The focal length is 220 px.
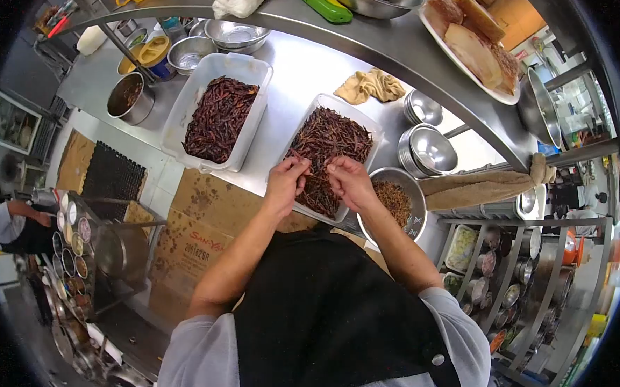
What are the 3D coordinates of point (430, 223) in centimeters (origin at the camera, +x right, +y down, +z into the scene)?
(108.4, 27.5, 170.5)

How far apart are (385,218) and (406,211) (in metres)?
0.275

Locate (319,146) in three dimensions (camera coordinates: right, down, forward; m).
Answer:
(0.029, -0.147, 0.663)

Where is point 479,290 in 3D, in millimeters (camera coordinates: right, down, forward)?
(1143, 660, 994)

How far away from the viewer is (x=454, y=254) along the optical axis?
1.332 m

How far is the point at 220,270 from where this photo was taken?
373 mm

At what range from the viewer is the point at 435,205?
0.614m

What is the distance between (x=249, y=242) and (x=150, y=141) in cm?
76.0

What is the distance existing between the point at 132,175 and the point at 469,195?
2.341 meters

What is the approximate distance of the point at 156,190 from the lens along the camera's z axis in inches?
59.54

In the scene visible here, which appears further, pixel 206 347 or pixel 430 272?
pixel 430 272

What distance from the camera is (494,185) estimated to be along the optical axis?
13.74 inches

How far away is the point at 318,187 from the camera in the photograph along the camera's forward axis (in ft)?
2.168

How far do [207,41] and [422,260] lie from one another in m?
0.978

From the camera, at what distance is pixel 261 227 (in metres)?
0.427

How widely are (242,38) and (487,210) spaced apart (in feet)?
5.308

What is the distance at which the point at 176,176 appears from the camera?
4.940 ft

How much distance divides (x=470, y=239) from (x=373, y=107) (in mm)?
1362

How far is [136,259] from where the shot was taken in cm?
133.8
